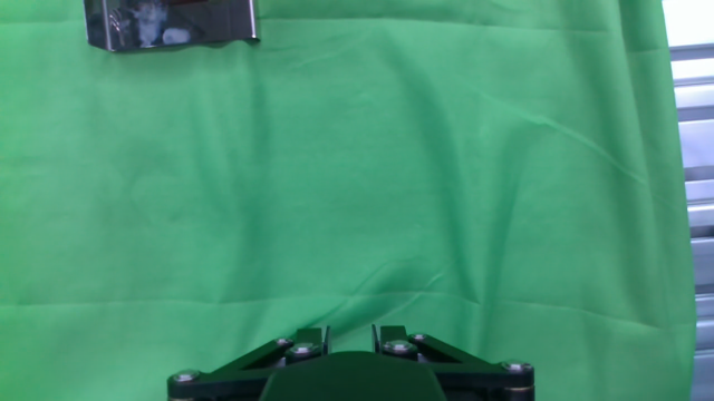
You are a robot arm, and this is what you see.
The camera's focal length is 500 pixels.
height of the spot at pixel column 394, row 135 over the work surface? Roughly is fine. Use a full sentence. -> The spot at pixel column 394, row 135 is 0 mm above the work surface.
